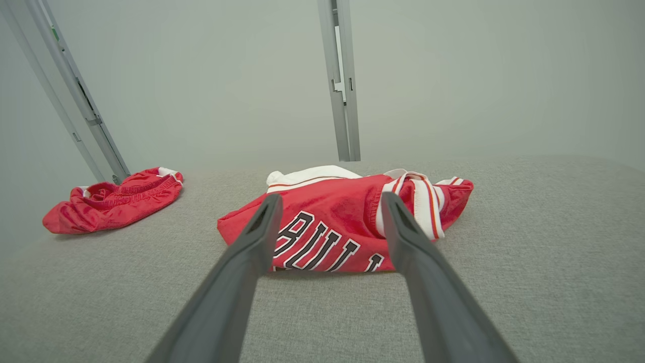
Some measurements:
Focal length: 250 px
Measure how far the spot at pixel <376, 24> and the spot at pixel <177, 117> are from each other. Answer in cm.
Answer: Roughly 76.9 centimetres in a straight line.
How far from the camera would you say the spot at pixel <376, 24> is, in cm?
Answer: I'd estimate 64.5 centimetres.
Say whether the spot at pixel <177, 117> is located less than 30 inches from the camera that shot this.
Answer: nope
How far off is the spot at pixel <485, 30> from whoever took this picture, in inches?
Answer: Roughly 23.5 inches.
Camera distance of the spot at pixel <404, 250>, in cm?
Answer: 8.2 centimetres.
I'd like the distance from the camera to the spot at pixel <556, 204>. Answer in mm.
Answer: The camera is 301 millimetres from the spot at pixel <556, 204>.
